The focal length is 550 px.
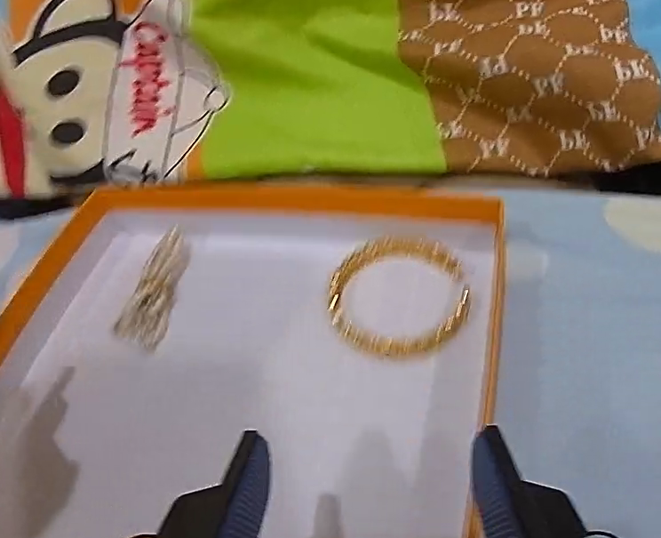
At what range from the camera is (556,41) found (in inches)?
10.59

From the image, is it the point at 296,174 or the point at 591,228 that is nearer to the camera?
the point at 591,228

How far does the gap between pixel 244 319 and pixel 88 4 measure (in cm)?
27.6

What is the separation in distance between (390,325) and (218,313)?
7.5cm

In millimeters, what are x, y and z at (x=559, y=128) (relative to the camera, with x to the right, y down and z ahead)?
(130, -83, 292)

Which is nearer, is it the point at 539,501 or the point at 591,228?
the point at 539,501

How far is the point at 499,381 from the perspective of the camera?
188 millimetres

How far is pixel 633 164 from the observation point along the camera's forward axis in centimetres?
27.3

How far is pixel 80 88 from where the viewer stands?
0.344 m

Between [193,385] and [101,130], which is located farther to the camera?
[101,130]

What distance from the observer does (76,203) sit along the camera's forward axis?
0.381 metres

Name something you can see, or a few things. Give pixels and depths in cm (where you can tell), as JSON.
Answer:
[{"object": "orange-rimmed tray", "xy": [481, 389], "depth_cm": 18.4}, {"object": "bead bracelet", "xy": [153, 291]}]

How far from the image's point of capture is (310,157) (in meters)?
0.336

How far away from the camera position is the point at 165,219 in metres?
0.277

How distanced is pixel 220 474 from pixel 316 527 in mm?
41

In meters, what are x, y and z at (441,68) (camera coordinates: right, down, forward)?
(0.064, -0.120, 0.308)

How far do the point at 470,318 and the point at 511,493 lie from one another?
12.6cm

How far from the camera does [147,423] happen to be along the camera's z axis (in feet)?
0.655
